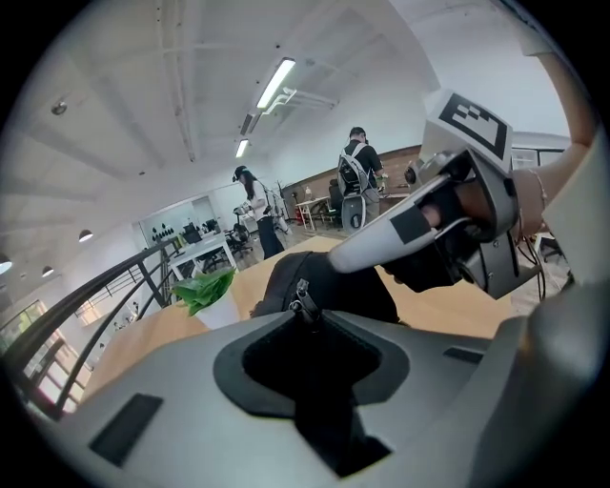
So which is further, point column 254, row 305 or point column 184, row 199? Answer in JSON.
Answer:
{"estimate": "point column 184, row 199"}
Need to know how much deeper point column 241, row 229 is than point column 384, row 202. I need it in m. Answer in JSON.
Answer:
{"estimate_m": 1.21}
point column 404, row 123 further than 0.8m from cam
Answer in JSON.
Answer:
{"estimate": true}
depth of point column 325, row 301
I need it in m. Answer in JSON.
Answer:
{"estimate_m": 0.11}
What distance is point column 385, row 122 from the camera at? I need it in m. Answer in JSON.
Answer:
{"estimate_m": 1.91}
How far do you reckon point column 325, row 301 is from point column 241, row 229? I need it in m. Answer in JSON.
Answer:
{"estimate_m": 4.21}
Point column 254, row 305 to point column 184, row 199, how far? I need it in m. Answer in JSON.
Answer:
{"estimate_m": 5.99}
